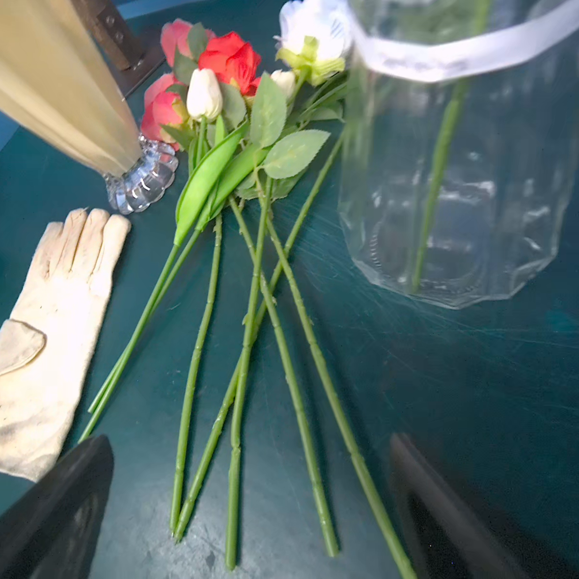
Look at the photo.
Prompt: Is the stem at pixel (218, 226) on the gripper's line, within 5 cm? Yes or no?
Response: Yes.

